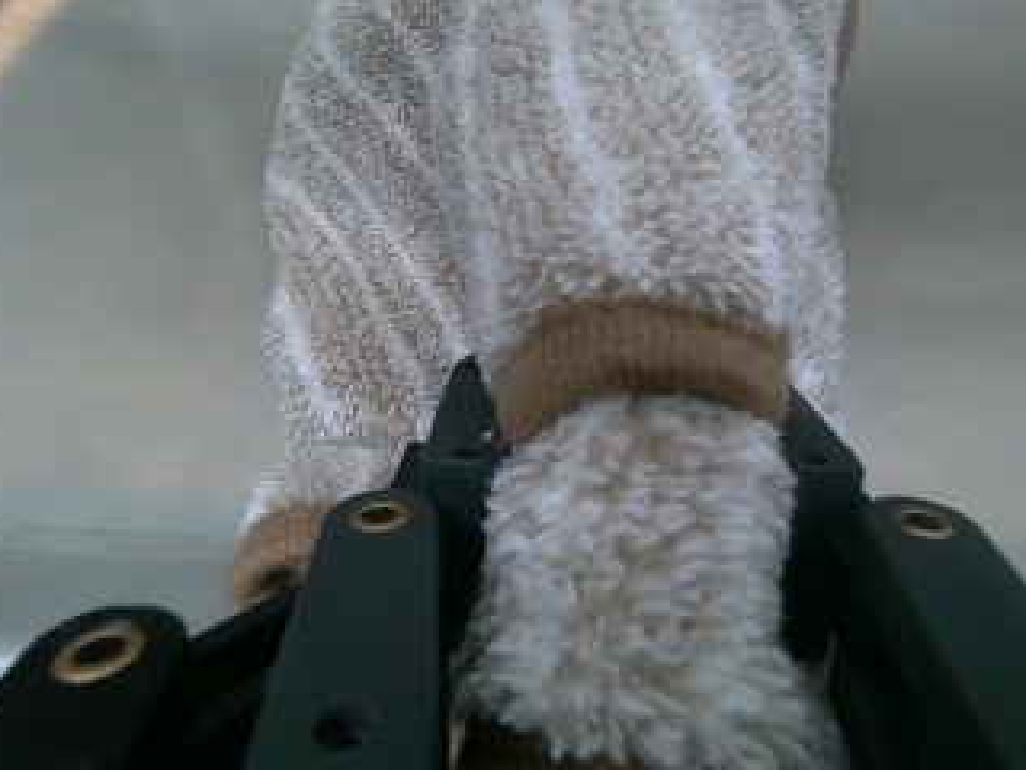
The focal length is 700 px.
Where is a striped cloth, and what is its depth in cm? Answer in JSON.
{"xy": [581, 194], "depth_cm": 8.4}
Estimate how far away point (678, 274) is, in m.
0.078
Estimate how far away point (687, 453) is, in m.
0.071
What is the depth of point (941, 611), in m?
0.059
